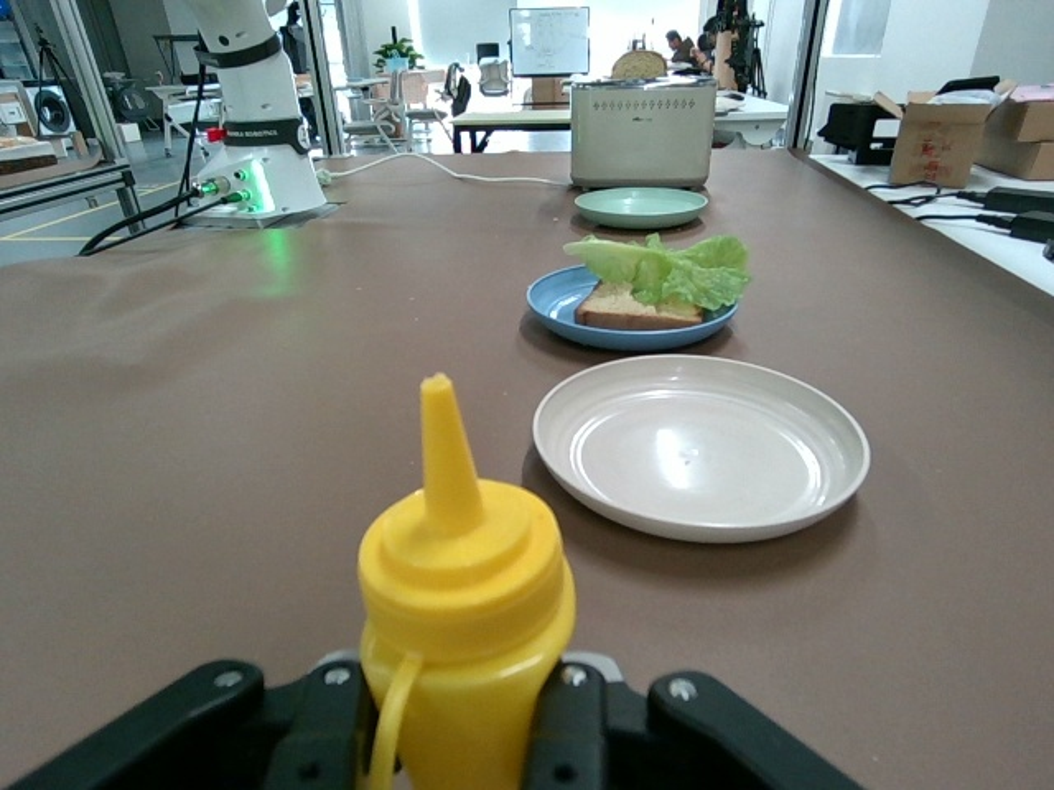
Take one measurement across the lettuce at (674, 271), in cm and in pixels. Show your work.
Physical span ≈ 14.4 cm
Edge pixels: (589, 270), (747, 273)
Apparent span = √((747 − 589)² + (273 − 270)²) = 158 px
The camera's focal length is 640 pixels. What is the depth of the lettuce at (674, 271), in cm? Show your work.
Distance from the camera = focal length × physical span ÷ apparent span = 640 × 14.4 ÷ 158 = 58.3 cm
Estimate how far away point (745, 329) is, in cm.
58.8
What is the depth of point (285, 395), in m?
0.497
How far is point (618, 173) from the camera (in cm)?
113.2
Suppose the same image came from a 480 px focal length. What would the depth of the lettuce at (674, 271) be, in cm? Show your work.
Distance from the camera = focal length × physical span ÷ apparent span = 480 × 14.4 ÷ 158 = 43.7 cm
